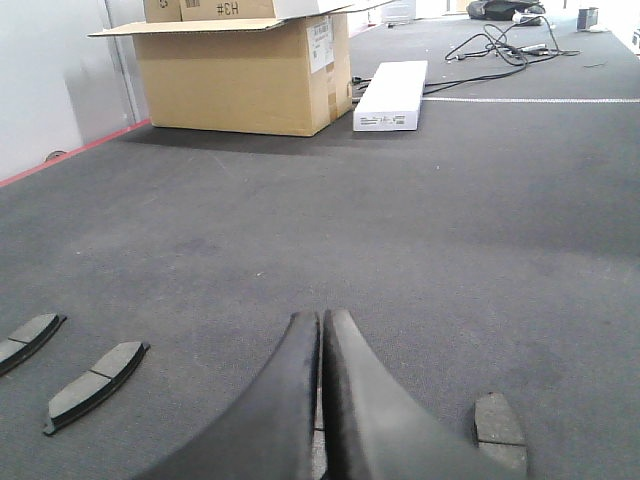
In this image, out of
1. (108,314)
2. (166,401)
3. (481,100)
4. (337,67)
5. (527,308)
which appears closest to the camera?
(166,401)

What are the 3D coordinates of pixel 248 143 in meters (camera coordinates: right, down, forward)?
(-0.157, -0.179, 1.096)

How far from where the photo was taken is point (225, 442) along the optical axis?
72mm

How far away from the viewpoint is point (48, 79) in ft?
3.657

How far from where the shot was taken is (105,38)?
1.258m

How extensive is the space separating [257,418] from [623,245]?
0.646m

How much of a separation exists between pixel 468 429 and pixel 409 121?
2.599ft

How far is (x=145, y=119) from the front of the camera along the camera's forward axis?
4.565 ft

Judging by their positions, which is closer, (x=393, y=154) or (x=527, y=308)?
(x=527, y=308)

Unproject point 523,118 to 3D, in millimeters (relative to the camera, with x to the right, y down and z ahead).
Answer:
(451, -234, 1097)

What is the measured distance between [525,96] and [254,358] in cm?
107.8

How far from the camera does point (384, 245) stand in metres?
0.648

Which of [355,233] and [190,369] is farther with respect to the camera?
[355,233]

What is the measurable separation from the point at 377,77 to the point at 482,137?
1.476 ft

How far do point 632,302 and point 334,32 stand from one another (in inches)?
33.55

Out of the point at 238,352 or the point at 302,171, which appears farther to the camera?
the point at 302,171

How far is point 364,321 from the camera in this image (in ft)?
1.674

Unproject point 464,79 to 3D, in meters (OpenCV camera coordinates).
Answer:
(0.436, -0.436, 1.491)

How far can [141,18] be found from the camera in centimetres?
136.9

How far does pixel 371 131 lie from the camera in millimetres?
1097

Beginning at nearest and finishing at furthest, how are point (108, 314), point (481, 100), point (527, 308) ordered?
point (527, 308) → point (108, 314) → point (481, 100)

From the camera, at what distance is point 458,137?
3.333 feet

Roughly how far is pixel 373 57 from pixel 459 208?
60.50 inches
